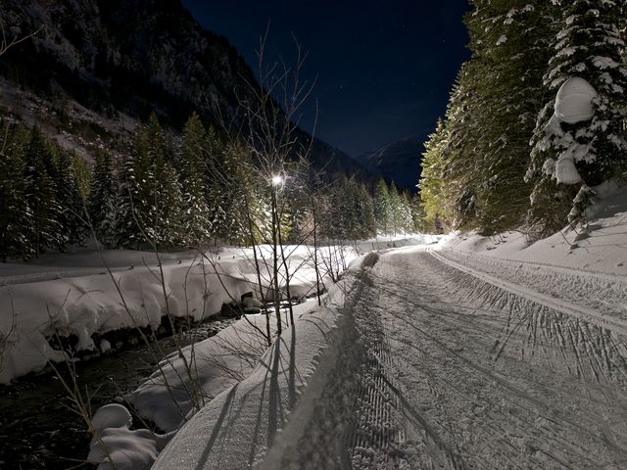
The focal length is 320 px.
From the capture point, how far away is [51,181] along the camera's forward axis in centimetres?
2900

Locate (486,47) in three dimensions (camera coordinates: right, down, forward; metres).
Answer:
(6.26, -6.79, 11.70)

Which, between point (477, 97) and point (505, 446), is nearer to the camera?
point (505, 446)

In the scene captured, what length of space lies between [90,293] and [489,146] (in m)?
14.9

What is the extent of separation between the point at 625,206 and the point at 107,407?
11553mm

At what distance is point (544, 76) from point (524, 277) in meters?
5.74

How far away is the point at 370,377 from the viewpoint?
3.28 m

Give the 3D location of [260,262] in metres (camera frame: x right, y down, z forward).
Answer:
(-3.46, 1.81, 20.94)

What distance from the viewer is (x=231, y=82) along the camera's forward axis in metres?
4.76

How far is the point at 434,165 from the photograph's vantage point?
81.6 feet

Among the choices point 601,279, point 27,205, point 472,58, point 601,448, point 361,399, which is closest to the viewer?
point 601,448

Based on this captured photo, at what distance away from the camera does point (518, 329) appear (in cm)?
420

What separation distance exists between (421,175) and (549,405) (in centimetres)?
3152

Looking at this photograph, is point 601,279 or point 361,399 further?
point 601,279

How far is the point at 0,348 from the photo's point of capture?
361 centimetres

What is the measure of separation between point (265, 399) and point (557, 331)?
11.8ft

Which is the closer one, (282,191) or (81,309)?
(282,191)

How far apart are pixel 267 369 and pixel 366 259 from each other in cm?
1360

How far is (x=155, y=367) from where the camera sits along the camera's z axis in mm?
8320

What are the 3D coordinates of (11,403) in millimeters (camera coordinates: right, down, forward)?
(-6759, 3779, 7227)

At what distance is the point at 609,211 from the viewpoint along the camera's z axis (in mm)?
7734

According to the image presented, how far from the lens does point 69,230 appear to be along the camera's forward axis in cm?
3581

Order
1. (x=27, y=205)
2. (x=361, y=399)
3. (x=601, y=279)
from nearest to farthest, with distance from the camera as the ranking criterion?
1. (x=361, y=399)
2. (x=601, y=279)
3. (x=27, y=205)
